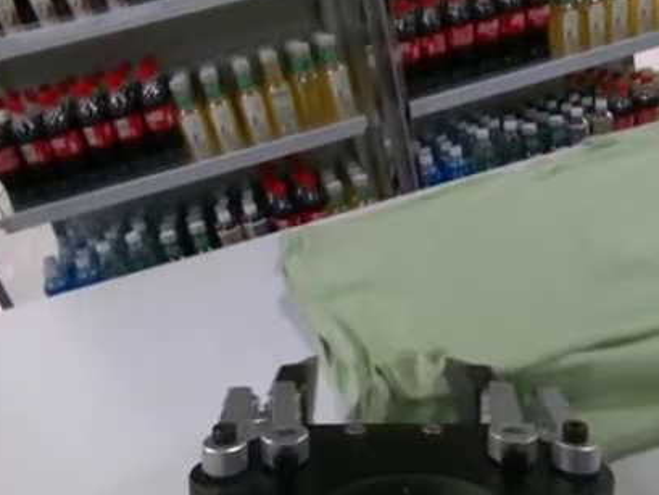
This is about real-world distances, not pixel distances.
The spot at column 569, row 84 lies at a distance from the spot at column 566, row 126 of about 27.1 centimetres.
The distance from the camera to the spot at column 205, row 424 is 30.0 centimetres.
Comparing the spot at column 100, row 157 and the spot at column 569, row 84, the smaller distance from the camera belongs to the spot at column 100, row 157.
The photo places the spot at column 41, row 452 at a depth of 31.1 centimetres.
The spot at column 572, row 191 lies at roughly 46.1 centimetres from the camera.
